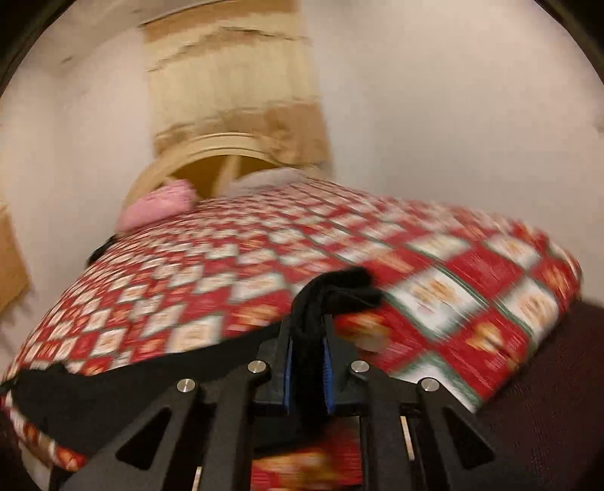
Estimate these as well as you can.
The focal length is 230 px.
Depth reading at the point at (427, 167)? Answer in a sentence. Its depth is about 144.1 cm.
How far does the point at (262, 274) lie from the point of view of this shot? Tell me briefly. About 43.9 cm from the camera.
closer one? the point at (307, 61) / the point at (427, 223)
Tell me briefly. The point at (427, 223), by the look of it.
What distance separates the point at (193, 260) from the camera? Tell me briefly. Close to 63.5 cm.
